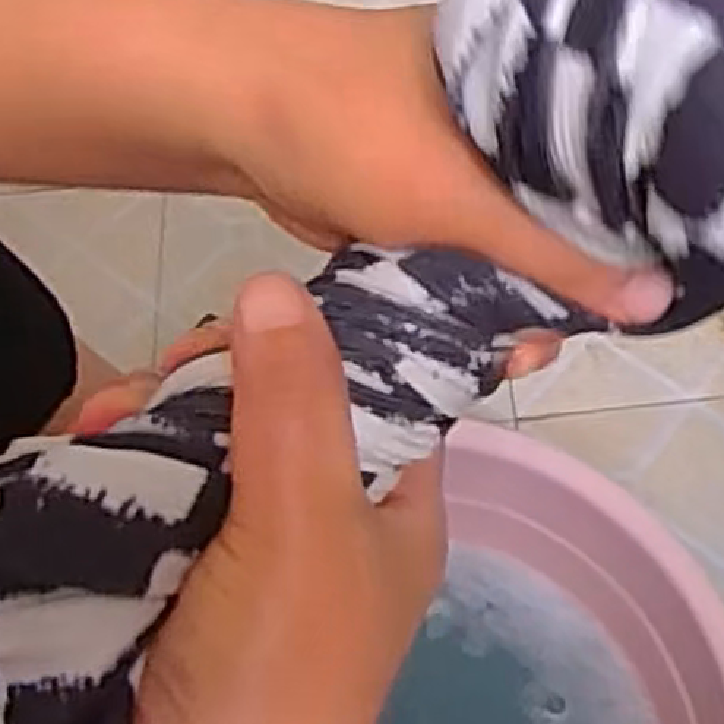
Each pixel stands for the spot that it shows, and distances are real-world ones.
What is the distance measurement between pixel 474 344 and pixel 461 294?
0.042 ft

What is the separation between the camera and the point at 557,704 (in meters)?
0.71

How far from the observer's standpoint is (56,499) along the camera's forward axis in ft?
0.72

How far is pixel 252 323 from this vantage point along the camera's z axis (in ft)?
0.75

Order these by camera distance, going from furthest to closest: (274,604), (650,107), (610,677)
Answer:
1. (610,677)
2. (274,604)
3. (650,107)

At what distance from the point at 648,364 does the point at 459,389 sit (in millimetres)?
699

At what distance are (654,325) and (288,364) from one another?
0.270 ft

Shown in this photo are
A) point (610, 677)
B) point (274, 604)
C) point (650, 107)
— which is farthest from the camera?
point (610, 677)

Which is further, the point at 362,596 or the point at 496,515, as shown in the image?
the point at 496,515

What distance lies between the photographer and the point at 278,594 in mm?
218

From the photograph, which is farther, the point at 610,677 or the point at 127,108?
the point at 610,677

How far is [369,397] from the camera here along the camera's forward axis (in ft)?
0.78

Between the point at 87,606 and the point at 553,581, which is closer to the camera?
the point at 87,606

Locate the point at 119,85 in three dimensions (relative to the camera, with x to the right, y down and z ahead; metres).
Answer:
(-0.055, -0.064, 0.259)

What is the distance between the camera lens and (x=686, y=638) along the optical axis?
70.7cm

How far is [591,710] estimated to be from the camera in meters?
0.71

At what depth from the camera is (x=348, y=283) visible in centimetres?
25.0

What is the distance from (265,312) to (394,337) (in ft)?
0.10

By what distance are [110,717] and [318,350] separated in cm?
7.9

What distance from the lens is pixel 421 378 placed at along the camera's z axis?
244mm

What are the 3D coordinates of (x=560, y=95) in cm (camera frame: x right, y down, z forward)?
(3.5, -4.7, 19.1)

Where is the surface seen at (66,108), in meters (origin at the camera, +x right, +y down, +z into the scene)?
(-0.070, -0.061, 0.270)

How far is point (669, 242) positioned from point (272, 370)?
0.08 meters
